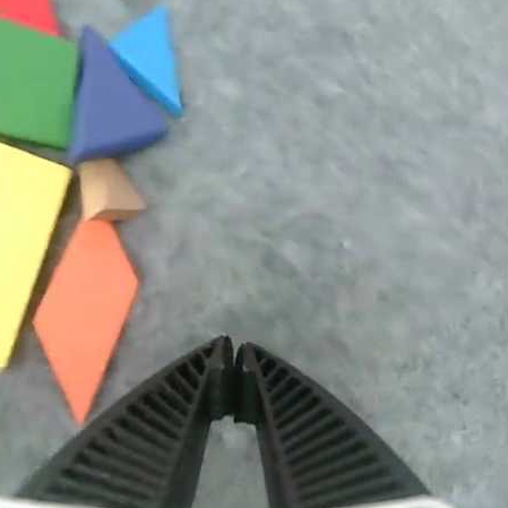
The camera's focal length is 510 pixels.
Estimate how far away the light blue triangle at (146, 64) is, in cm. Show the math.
True size ≈ 2.0 cm
Opposite edges: (125, 68), (175, 59)
Apparent size = sqrt((175 - 125)^2 + (68 - 59)^2) = 51 px
Depth = focal length * true size / apparent size = 510 * 2.0 / 51 = 20.0 cm
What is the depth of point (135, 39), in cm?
19.5
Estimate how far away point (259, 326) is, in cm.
20.1
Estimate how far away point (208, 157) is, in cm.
20.8
